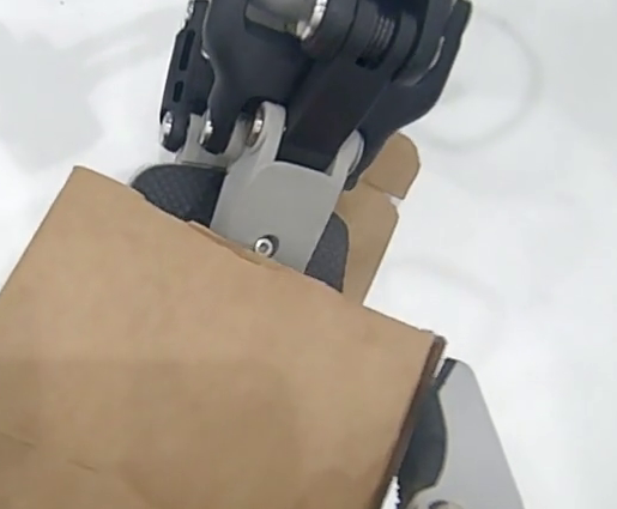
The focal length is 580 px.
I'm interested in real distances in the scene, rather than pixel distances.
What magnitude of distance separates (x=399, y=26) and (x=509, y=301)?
14.8 cm

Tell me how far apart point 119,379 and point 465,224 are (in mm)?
163

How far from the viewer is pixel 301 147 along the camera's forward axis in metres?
0.110

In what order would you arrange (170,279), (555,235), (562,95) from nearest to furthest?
(170,279) < (555,235) < (562,95)

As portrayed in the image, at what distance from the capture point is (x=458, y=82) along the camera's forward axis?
0.255m

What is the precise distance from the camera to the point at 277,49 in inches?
4.10

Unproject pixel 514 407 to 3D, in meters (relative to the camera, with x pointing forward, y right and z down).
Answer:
(0.208, 0.067, 0.051)

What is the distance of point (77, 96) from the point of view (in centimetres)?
20.8

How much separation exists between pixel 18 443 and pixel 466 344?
0.529 ft

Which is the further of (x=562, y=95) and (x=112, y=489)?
(x=562, y=95)

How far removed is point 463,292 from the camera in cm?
22.0

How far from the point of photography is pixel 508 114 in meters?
0.256

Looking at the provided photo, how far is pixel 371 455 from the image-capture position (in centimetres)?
10.5

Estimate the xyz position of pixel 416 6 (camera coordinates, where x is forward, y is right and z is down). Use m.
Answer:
(0.097, 0.015, -0.036)

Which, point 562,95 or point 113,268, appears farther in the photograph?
point 562,95

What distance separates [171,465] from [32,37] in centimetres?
18.9

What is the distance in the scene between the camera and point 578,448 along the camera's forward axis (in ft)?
0.684

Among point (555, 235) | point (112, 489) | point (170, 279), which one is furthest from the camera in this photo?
point (555, 235)

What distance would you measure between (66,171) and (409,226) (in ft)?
0.405

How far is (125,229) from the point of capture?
10.9 cm

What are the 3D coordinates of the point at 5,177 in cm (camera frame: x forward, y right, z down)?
(18.7, -10.4, -2.9)
